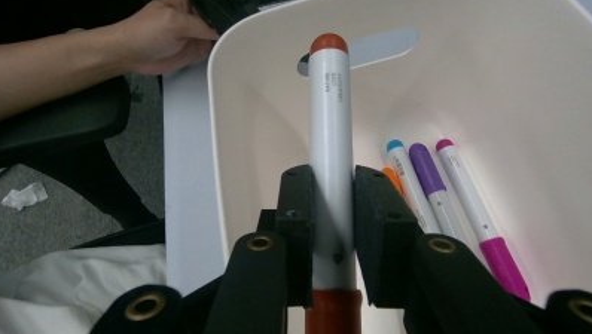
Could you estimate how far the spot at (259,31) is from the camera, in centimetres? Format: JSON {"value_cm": 18.8}
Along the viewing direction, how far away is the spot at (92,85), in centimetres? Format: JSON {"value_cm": 33.2}
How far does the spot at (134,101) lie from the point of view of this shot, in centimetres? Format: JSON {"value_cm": 128.8}
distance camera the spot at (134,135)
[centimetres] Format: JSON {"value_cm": 121.5}
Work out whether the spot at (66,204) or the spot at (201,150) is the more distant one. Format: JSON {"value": "spot at (66,204)"}
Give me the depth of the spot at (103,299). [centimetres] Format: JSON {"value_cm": 34.4}
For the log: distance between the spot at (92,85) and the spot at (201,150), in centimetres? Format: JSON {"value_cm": 13.3}
